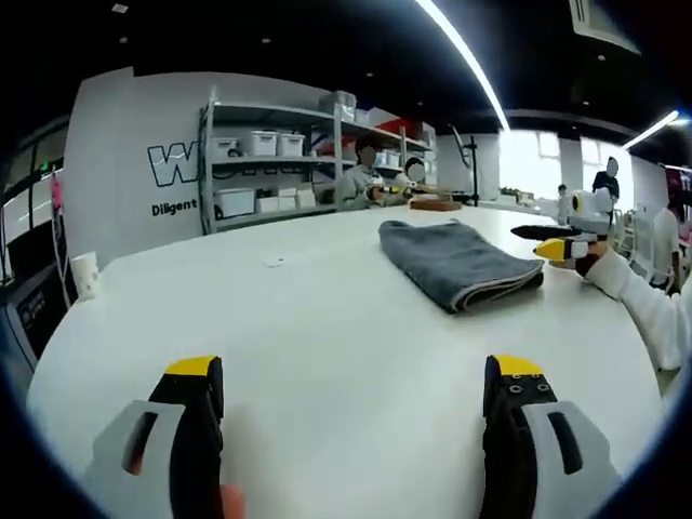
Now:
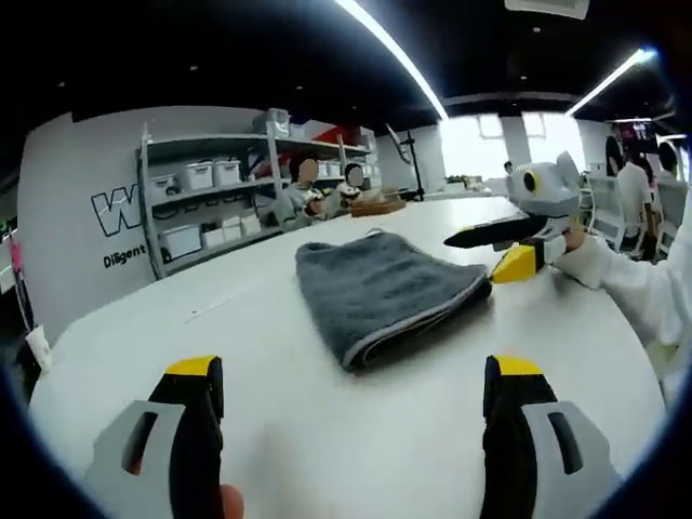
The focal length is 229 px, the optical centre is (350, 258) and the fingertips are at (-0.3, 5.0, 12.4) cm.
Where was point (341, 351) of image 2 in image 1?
[446, 297]
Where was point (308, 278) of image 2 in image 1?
[397, 247]
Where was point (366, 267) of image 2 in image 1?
[448, 246]
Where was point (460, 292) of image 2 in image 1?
[525, 273]
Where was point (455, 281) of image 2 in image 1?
[520, 267]
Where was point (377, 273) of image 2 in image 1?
[460, 251]
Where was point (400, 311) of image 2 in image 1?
[485, 277]
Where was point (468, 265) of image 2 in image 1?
[529, 259]
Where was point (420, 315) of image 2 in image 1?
[503, 279]
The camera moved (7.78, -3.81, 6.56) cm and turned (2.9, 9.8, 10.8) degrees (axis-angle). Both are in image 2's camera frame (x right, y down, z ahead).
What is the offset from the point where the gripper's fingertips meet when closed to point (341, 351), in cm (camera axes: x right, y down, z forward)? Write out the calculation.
Same point in image 1: (446, 297)
Lens distortion: too large to triangulate
Depth: about 16.8 cm
Right of the camera: about -0.7 cm
Down from the camera: about 7.3 cm
Offset = (right, down, depth) - fingertips = (-0.7, 7.3, 16.8) - (-0.3, 5.0, 12.4) = (-0.4, 2.3, 4.4) cm
If I closed now, would that point be between the fingertips? no
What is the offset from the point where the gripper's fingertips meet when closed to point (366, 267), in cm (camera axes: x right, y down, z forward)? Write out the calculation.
Same point in image 1: (448, 246)
Lens distortion: too large to triangulate
Depth: about 32.5 cm
Right of the camera = (x - centre x) * depth / focal length = (366 - 350) * 32.5 / 229 = 2.3 cm
Down from the camera = (y - centre y) * depth / focal length = (267 - 258) * 32.5 / 229 = 1.3 cm
Offset = (right, down, depth) - fingertips = (2.3, 1.3, 32.5) - (-0.3, 5.0, 12.4) = (2.6, -3.7, 20.1) cm
If I closed now, would that point be between the fingertips? no
